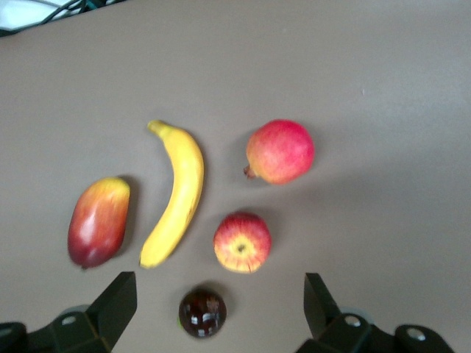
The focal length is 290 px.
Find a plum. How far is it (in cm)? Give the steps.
Pixel: (202, 313)
Endpoints: (180, 306), (224, 321)
Size in the image = √((224 - 180)² + (321 - 306)²) = 46 px
Real size ≈ 5.7 cm
Distance = focal length · real size / size in the image = 290 · 5.7 / 46 = 35.9 cm
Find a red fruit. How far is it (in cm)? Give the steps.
Pixel: (280, 151)
Endpoints: (246, 148), (314, 155)
Size in the image = √((314 - 246)² + (155 - 148)²) = 68 px
Real size ≈ 7.8 cm
Distance = focal length · real size / size in the image = 290 · 7.8 / 68 = 33.3 cm
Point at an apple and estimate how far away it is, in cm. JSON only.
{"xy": [243, 243], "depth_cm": 32.3}
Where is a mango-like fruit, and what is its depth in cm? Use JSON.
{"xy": [99, 220], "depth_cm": 33.9}
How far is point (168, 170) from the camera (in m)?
0.385
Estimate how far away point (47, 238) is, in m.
0.399
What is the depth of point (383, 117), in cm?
36.7
